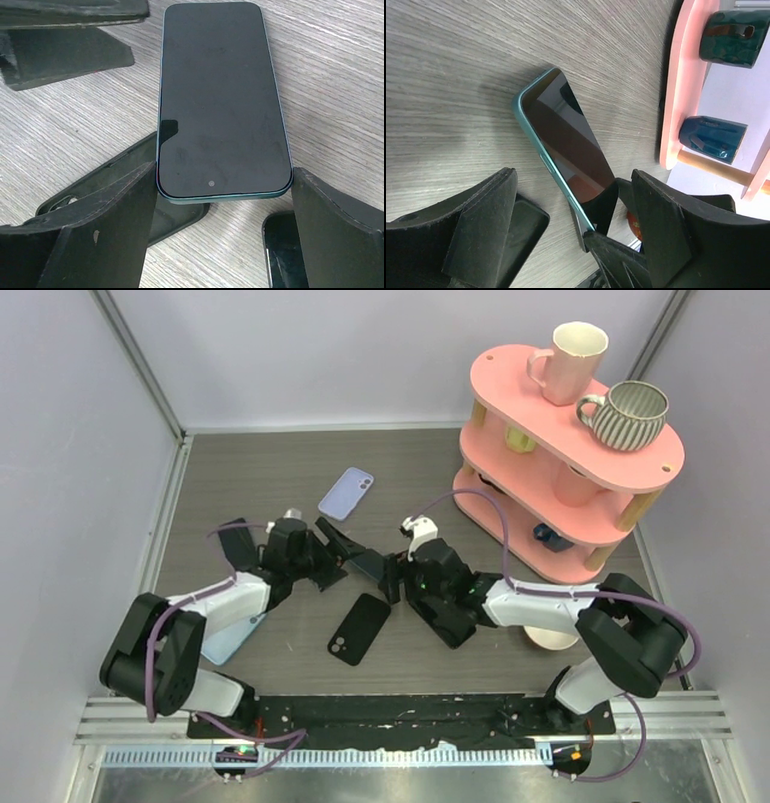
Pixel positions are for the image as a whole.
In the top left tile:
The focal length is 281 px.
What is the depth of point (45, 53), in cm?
17.1
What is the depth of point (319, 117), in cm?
19.2
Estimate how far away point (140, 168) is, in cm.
13.6
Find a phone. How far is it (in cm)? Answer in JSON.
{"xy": [222, 97], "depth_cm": 16.0}
